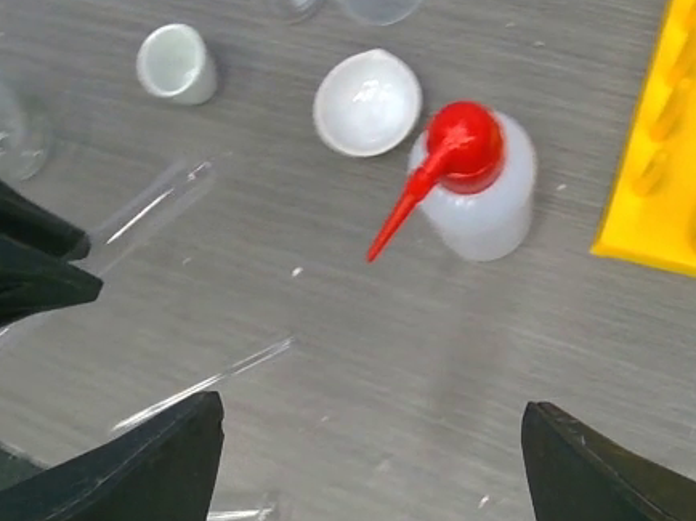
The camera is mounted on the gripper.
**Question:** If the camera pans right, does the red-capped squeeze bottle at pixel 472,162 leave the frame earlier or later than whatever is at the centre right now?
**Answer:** later

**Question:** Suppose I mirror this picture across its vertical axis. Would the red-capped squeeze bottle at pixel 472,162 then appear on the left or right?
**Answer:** left

